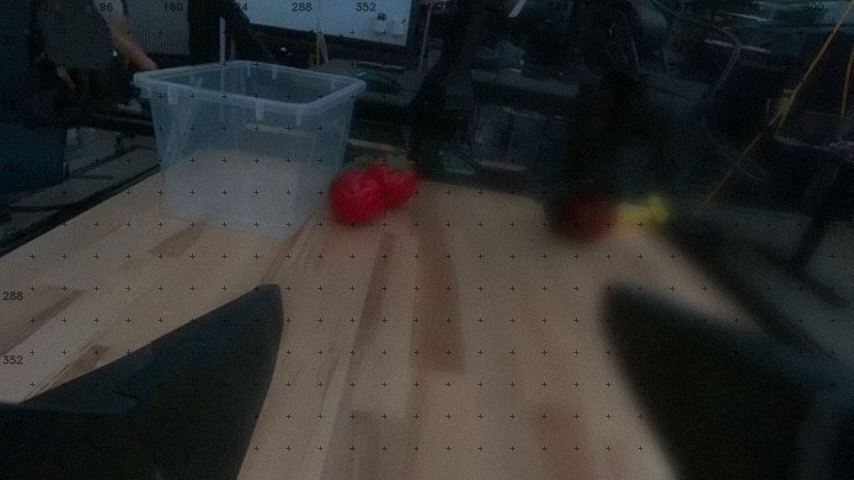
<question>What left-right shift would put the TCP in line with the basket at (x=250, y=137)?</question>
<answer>The lateral move that lines the hand up with the basket at (x=250, y=137) is 16.2cm to the left.</answer>
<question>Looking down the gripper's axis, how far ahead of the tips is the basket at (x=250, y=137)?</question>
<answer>The gripper's remaining advance to be level with the basket at (x=250, y=137) is 34.9cm.</answer>
